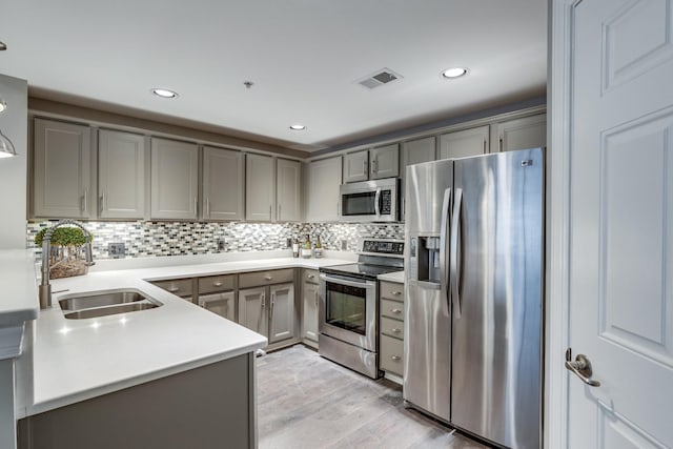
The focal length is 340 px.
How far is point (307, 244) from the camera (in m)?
4.379
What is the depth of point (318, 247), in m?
4.406
